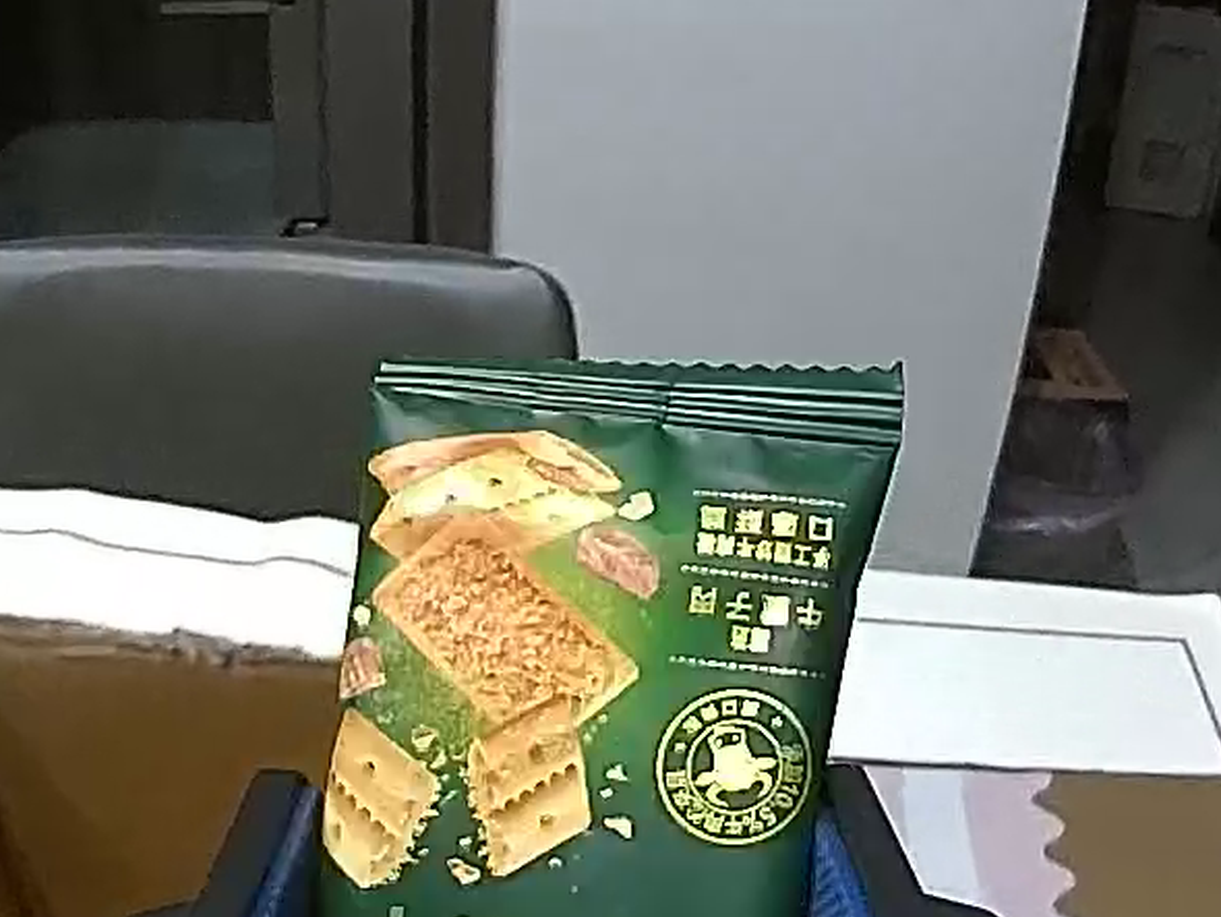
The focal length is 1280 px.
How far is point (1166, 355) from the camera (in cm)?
253.9
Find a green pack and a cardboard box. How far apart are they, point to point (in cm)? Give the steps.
Green pack: pixel (611, 568), depth ≈ 11.2 cm
Cardboard box: pixel (23, 783), depth ≈ 34.2 cm
Difference in the image plane ≈ 18.2 cm
Depth difference = 34.2 − 11.2 = 23.0 cm
Distance = √(difference in the image plane² + depth difference²) = √(18.2² + 23.0²) = 29.3 cm
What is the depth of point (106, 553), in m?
0.597
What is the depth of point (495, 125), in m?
1.297
